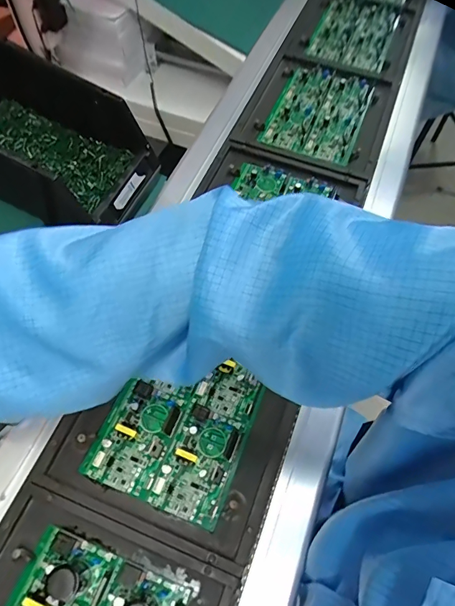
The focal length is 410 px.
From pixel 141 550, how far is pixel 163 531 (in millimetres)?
27

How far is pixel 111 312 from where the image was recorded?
0.877ft

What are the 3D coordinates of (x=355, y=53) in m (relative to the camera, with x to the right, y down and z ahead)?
(0.244, -0.477, 0.789)

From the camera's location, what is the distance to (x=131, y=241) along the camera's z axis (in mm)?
272

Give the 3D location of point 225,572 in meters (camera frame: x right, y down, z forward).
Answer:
(-0.002, 0.250, 0.386)

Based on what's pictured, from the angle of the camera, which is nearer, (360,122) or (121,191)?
(121,191)

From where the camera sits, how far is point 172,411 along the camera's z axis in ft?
1.469

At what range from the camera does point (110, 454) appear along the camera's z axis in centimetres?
44.2

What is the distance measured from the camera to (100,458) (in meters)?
0.439

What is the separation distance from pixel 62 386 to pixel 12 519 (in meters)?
0.214

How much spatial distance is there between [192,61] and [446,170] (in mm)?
1212

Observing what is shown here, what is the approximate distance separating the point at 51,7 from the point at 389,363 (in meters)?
0.929

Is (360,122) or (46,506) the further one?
(360,122)

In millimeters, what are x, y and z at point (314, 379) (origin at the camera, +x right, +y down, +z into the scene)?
(55, 49, 263)

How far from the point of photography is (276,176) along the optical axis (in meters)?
0.636

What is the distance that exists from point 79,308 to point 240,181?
42.7 cm

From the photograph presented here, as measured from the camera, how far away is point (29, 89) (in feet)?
1.840

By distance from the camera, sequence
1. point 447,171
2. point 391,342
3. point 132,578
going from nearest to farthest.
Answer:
1. point 391,342
2. point 132,578
3. point 447,171

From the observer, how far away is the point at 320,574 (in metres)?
0.358

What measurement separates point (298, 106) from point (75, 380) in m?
0.610

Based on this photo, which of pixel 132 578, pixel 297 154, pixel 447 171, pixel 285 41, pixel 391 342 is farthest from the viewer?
pixel 447 171

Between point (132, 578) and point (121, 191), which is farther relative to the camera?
point (121, 191)

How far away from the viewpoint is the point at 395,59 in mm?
755
